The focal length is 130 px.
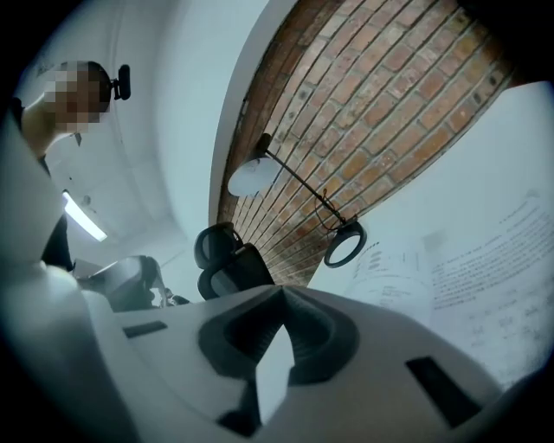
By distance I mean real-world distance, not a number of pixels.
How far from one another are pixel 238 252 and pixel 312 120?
0.64 m

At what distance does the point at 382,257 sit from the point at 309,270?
0.64 meters

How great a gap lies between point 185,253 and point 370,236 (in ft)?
9.15

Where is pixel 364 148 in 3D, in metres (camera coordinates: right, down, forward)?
(0.264, -0.227, 0.340)

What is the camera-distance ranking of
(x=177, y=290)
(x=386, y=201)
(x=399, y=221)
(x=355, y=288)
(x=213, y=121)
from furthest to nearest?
(x=177, y=290)
(x=213, y=121)
(x=386, y=201)
(x=399, y=221)
(x=355, y=288)

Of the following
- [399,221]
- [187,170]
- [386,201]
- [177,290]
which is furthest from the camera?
[177,290]

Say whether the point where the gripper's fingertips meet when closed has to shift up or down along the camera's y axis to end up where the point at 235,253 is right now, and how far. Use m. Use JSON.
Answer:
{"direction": "down", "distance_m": 0.104}

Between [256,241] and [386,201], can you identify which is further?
[256,241]

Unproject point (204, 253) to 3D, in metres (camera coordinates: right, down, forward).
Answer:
(-0.336, 0.148, 0.519)

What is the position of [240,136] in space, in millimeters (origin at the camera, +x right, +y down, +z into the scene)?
(-214, -441, 599)

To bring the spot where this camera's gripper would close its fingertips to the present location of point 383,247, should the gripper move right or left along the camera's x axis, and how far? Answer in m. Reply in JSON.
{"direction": "right", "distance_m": 0.219}

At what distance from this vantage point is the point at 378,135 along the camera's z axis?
11.64 inches

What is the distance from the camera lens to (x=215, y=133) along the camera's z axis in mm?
495

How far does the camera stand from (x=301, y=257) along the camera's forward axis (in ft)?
2.56

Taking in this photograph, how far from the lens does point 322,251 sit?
0.66 m

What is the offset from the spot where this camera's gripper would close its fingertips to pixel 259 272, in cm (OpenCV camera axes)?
(-11.3, 23.7, 57.9)

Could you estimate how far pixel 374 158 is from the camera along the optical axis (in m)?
0.34

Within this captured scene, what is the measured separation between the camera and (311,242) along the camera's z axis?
0.67 metres

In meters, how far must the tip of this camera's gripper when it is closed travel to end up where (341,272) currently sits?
0.24

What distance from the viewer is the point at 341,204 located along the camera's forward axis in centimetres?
48.0

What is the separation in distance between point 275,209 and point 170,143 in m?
1.12

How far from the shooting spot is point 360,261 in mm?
257

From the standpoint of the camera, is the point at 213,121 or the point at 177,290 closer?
the point at 213,121

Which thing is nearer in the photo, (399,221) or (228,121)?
(399,221)

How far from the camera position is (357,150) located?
355 mm

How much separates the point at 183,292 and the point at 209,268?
2.29 m

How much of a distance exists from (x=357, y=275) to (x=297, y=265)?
0.65 meters
